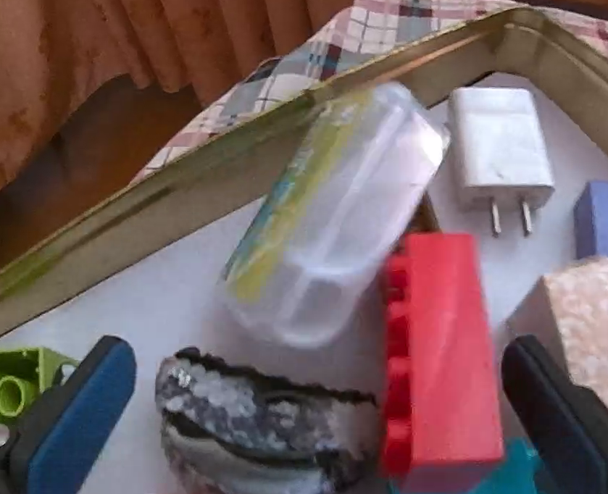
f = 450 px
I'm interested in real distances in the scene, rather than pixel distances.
Question: Tell me the distance between point (11, 133) and point (290, 405). Reply in plain English.
Answer: The estimated distance from point (290, 405) to point (11, 133) is 100.6cm.

Question: Do you think point (177, 259) or point (290, 405) is closer to the camera? Reply in plain English.
Answer: For point (177, 259) versus point (290, 405), closer to the camera is point (290, 405).

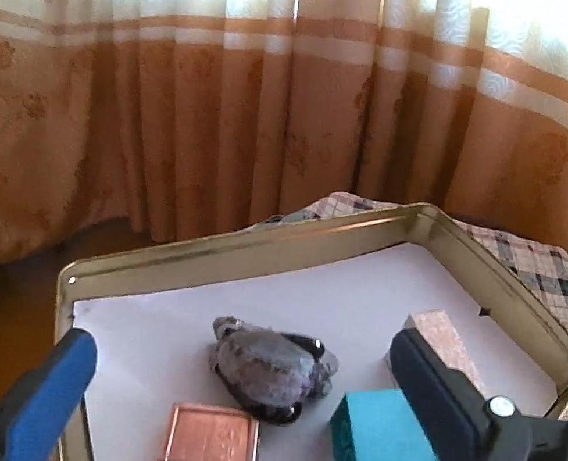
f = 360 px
Question: Tell me the distance between point (43, 118) and point (278, 104). Reply in plain English.
Answer: The estimated distance from point (278, 104) to point (43, 118) is 67.1cm.

Question: Do you think point (43, 118) or point (468, 201) is closer to the camera? Reply in plain English.
Answer: For point (43, 118) versus point (468, 201), closer to the camera is point (468, 201).

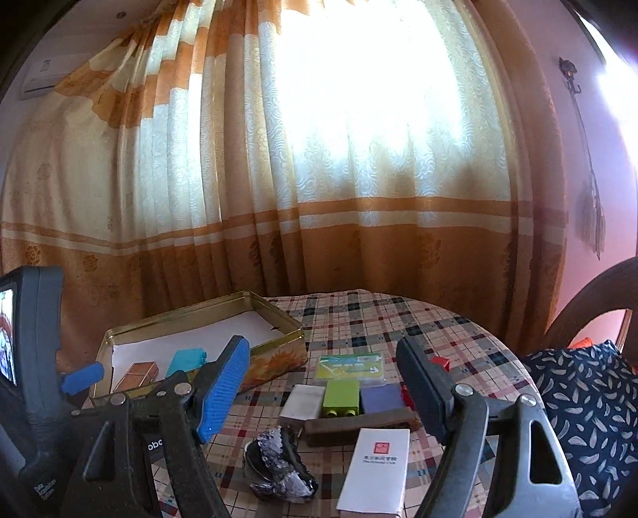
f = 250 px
Question: Tell me the distance between point (240, 104) and point (441, 403). Reply in plain English.
Answer: The estimated distance from point (441, 403) to point (240, 104) is 81.7cm.

Question: Do you think point (441, 403) or point (306, 175) is closer to the camera? Reply in plain English.
Answer: For point (441, 403) versus point (306, 175), closer to the camera is point (441, 403).

